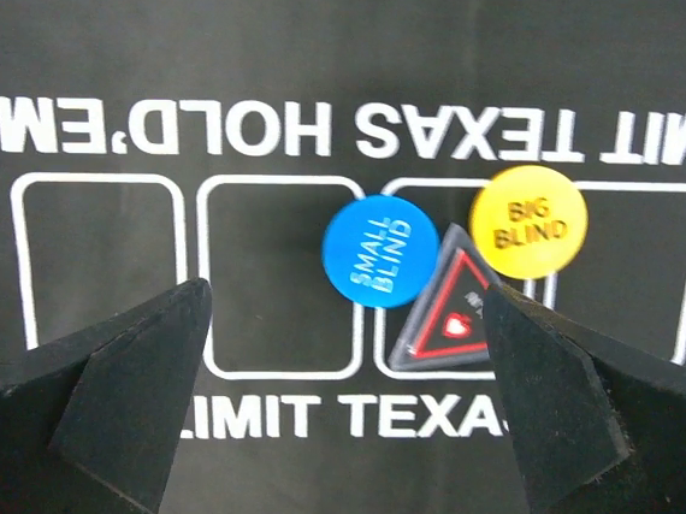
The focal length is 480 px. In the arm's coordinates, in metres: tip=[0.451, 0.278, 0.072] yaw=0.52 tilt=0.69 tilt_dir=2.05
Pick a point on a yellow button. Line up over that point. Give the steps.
Yellow button: pixel (528, 214)
Going straight down, the gripper lands at: (343, 251)
Gap right in the image ≈ 0.081 m
Gap up in the image ≈ 0.016 m
Image right, in the arm's axes = (cos(yaw), sin(yaw)) = (cos(0.52), sin(0.52)) = (0.868, 0.497)
Image up, in the arm's axes = (-sin(yaw), cos(yaw)) = (-0.497, 0.868)
Move = gap right × image right + gap up × image up = 0.081 × (0.868, 0.497) + 0.016 × (-0.497, 0.868) = (0.062, 0.054) m
Target = tip + move = (0.451, 0.278) + (0.062, 0.054) = (0.513, 0.332) m
Distance to move = √(0.062² + 0.054²) = 0.082 m
Lined up before moving (within 0.02 m)? 0.082 ≥ 0.02, so no
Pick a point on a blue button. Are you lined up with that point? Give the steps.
Blue button: pixel (380, 241)
Going straight down, the gripper lands at: (343, 251)
Gap right in the image ≈ 0.016 m
Gap up in the image ≈ 0.005 m
Image right, in the arm's axes = (cos(yaw), sin(yaw)) = (cos(0.52), sin(0.52)) = (0.868, 0.497)
Image up, in the arm's axes = (-sin(yaw), cos(yaw)) = (-0.497, 0.868)
Move = gap right × image right + gap up × image up = 0.016 × (0.868, 0.497) + 0.005 × (-0.497, 0.868) = (0.011, 0.012) m
Target = tip + move = (0.451, 0.278) + (0.011, 0.012) = (0.462, 0.290) m
Distance to move = √(0.011² + 0.012²) = 0.016 m
Lined up (within 0.02 m)? 0.016 < 0.02, so yes
